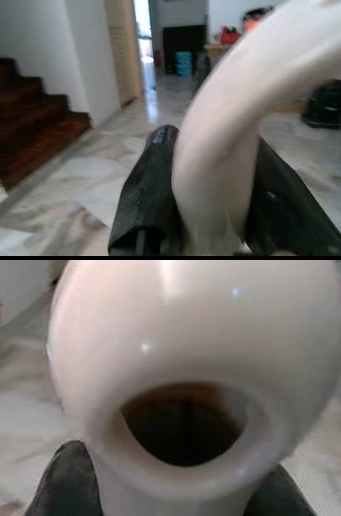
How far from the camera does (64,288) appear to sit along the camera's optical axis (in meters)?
0.064

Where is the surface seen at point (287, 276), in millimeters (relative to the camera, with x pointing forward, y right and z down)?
(59, 13, -13)

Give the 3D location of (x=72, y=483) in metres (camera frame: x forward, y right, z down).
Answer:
(0.070, -0.015, 0.014)

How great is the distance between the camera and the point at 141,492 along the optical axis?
6.0cm

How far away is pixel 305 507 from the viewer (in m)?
0.070

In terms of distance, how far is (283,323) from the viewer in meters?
0.058

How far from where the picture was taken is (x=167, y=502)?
0.060 metres

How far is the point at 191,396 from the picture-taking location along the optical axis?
62 mm

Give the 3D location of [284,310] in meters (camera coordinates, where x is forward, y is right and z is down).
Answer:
(0.058, 0.013, -0.009)

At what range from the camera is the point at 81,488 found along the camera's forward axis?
70 millimetres

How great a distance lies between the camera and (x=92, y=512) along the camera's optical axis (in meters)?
0.067

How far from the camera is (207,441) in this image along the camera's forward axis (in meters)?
0.066
